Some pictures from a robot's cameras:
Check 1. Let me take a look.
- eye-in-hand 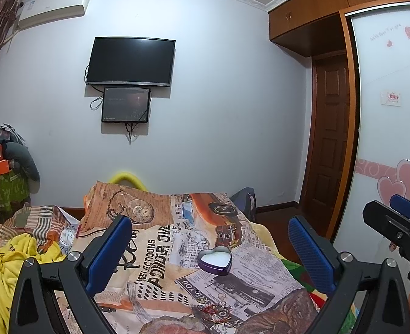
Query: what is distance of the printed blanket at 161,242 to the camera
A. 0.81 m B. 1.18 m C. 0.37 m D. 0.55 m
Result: D
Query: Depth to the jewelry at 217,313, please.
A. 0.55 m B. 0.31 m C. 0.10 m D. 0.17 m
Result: B
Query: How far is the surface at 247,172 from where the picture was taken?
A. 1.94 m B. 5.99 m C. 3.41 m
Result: A
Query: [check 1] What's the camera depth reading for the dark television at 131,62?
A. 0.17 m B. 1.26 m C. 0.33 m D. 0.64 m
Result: B
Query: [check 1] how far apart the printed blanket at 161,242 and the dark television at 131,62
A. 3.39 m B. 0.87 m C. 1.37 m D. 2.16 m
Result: C
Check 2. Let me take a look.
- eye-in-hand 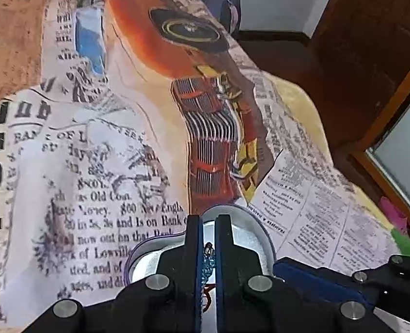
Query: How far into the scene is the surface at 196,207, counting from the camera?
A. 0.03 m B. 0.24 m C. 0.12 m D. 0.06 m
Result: B
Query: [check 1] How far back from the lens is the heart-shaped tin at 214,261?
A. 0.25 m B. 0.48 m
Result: B
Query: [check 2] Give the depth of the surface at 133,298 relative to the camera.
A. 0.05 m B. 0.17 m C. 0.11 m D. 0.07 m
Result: D
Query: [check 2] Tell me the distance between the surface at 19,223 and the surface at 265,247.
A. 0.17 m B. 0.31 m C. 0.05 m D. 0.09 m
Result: A
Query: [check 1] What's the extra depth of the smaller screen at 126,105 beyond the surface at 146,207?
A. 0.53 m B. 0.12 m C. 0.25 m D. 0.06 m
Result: A
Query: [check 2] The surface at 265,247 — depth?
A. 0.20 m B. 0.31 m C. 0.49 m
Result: A
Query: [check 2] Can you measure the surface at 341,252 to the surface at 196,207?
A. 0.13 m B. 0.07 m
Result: A
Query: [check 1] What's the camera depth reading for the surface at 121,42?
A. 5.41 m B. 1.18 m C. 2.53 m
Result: B
